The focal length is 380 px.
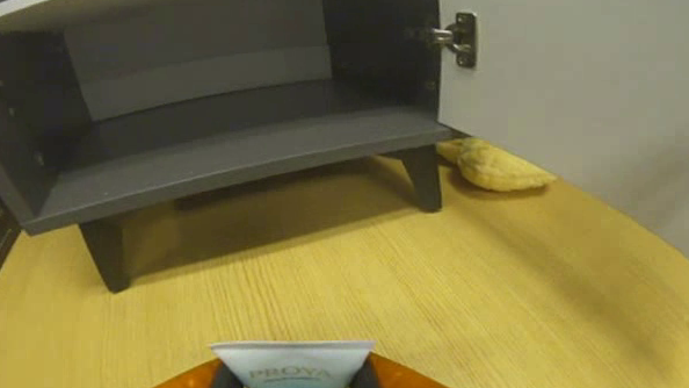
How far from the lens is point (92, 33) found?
1.264ft

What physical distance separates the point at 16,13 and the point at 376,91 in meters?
0.448

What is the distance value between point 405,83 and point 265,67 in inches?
8.94

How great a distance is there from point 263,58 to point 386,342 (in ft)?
1.647

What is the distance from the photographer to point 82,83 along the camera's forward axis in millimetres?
421

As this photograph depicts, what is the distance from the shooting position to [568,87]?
27.0 centimetres

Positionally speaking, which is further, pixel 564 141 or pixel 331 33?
pixel 331 33

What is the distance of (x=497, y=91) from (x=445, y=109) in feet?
0.287

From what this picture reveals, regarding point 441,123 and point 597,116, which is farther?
point 441,123

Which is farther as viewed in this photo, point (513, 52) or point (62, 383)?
point (513, 52)

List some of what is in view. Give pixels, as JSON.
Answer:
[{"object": "dark grey cabinet", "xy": [227, 150]}, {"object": "yellow wood-grain tabletop", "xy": [471, 301]}]

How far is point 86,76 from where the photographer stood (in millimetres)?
418

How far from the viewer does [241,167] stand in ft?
0.999

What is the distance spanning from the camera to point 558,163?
1.038 feet

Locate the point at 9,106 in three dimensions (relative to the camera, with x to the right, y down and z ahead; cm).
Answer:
(-27.9, -10.0, 22.4)

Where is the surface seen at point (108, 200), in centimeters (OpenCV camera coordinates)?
(-18.3, 0.1, 25.7)

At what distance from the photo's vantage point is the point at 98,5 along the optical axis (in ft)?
0.885

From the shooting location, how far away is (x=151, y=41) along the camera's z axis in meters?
0.444
